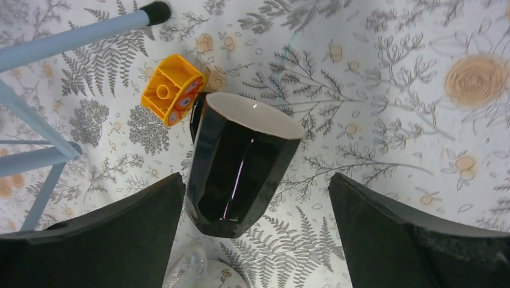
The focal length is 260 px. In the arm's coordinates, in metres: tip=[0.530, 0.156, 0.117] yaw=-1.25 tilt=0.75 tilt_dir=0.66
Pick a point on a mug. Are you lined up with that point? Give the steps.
Mug: at (246, 136)
Going straight down, the gripper lands at: (272, 163)
Offset right in the picture ≈ -0.014 m
Offset up in the picture ≈ 0.021 m
Picture right, in the arm's axes = (cos(yaw), sin(yaw)) = (cos(-1.25), sin(-1.25)) = (0.315, -0.949)
Picture up, in the arm's axes = (-sin(yaw), cos(yaw)) = (0.949, 0.315)
Move = offset right · picture right + offset up · picture up = -0.014 · (0.315, -0.949) + 0.021 · (0.949, 0.315) = (0.016, 0.020) m
Goal = tip + move = (0.530, 0.156) + (0.016, 0.020) = (0.546, 0.176) m
Distance to move = √(0.016² + 0.020²) = 0.026 m
Lined up (within 0.02 m)? 0.026 ≥ 0.02, so no
